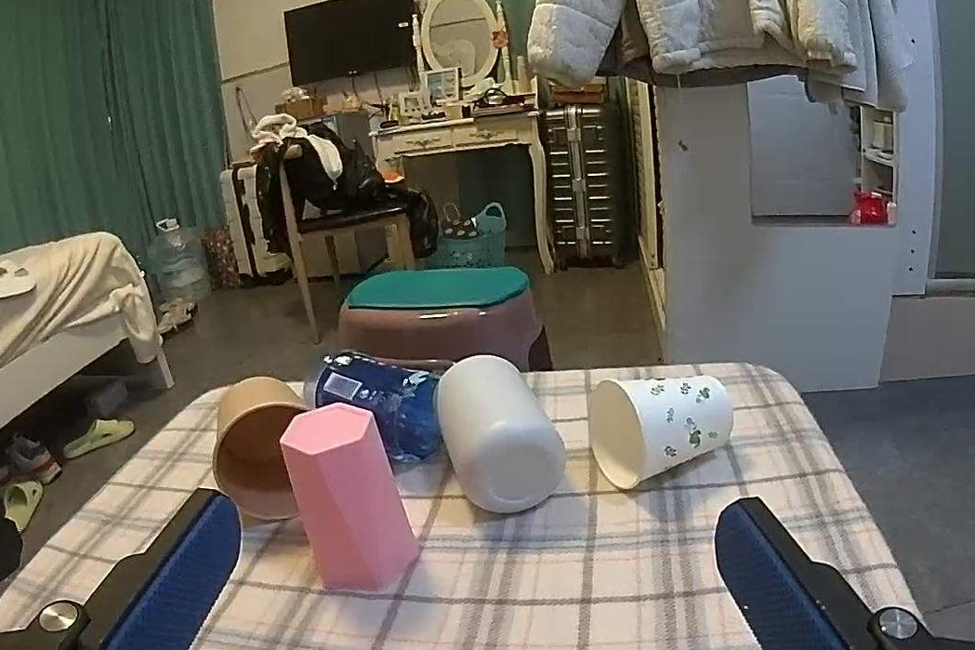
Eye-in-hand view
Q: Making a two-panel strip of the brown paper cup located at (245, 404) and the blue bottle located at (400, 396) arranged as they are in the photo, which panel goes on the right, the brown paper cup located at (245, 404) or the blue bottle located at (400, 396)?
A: the blue bottle
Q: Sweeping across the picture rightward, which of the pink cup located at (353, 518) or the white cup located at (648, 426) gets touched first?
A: the pink cup
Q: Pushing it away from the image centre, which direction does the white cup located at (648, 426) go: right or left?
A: right
